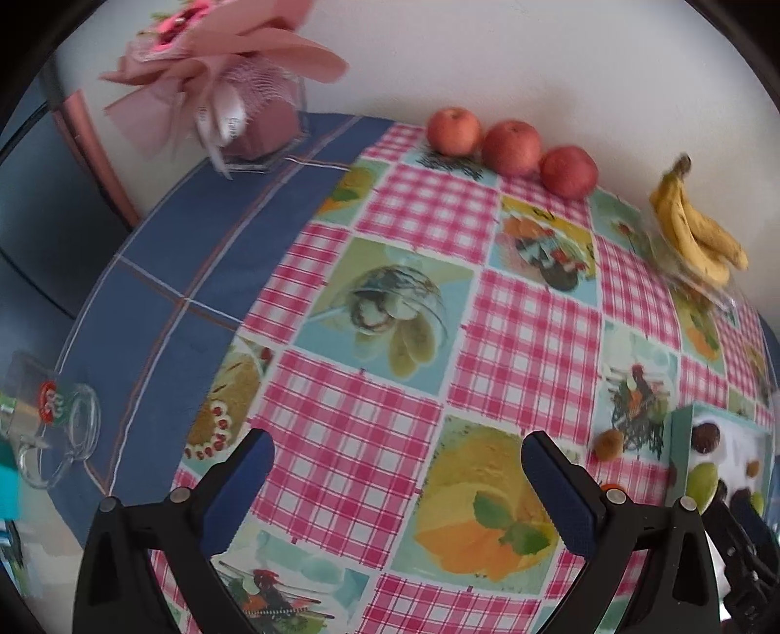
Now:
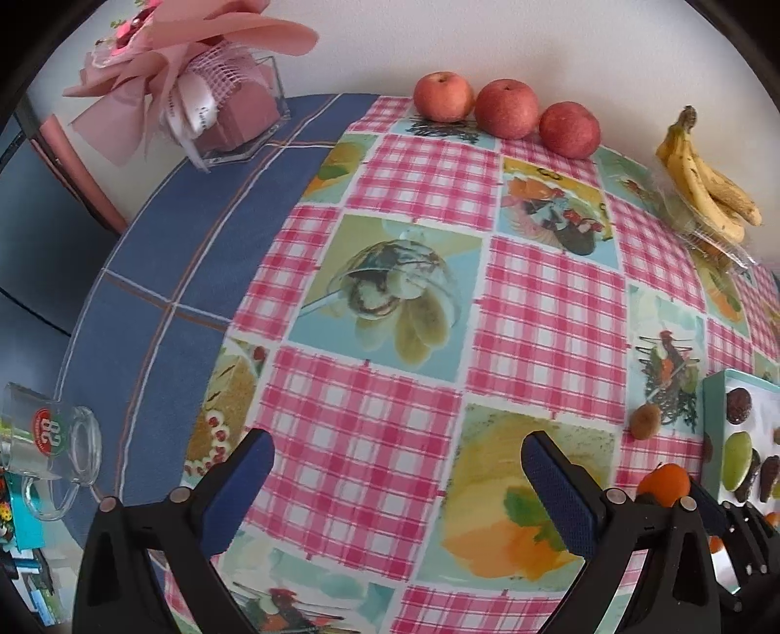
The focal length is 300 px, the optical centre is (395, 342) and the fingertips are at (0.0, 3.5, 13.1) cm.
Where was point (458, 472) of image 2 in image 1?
[434, 474]
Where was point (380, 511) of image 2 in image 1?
[362, 503]
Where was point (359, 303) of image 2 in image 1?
[359, 318]
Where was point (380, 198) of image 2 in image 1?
[385, 225]
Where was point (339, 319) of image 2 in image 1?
[340, 331]
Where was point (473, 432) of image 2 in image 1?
[449, 440]
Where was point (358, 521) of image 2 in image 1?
[341, 510]
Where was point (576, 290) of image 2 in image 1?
[554, 323]
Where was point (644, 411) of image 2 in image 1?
[608, 436]
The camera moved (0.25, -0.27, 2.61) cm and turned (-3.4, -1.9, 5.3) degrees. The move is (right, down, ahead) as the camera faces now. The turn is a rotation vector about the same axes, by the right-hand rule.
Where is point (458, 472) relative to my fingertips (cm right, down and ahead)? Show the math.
Match in image 1: (434, 474)
Lens distortion: small
With the camera's turn undone = (434, 474) rotated by (3.4, 1.9, -5.3) degrees = (454, 449)
Parallax in y = 449 - 472 = -23 px
Pixels from centre = 449 - 342 = 107 px
Depth = (focal length * move down - pixels from centre * move ahead) / parallax = (300 * (-0.27) - 107 * 2.61) / (-23) = (-81 - 279.27) / (-23) = -360.27 / (-23) = 15.7 cm
Right of the camera ≈ 3.6 cm
Down from the camera ≈ 7.4 cm
Offset = (right, down, depth) - fingertips = (3.6, 7.4, 15.7) - (0.0, 3.5, 13.1) = (3.6, 3.9, 2.6) cm
Would the fingertips close on that exact spot? no
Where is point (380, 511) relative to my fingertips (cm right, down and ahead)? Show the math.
Match in image 1: (362, 503)
Lens distortion: large, but it mostly cancels out here
With the camera's turn undone = (362, 503) rotated by (3.4, 1.9, -5.3) degrees = (387, 482)
Parallax in y = 482 - 511 = -29 px
Pixels from centre = 482 - 342 = 140 px
Depth = (focal length * move down - pixels from centre * move ahead) / parallax = (300 * (-0.27) - 140 * 2.61) / (-29) = (-81 - 365.4) / (-29) = -446.4 / (-29) = 15.4 cm
Right of the camera ≈ -0.9 cm
Down from the camera ≈ 9.8 cm
Offset = (right, down, depth) - fingertips = (-0.9, 9.8, 15.4) - (0.0, 3.5, 13.1) = (-0.9, 6.3, 2.3) cm
Would the fingertips close on that exact spot? no
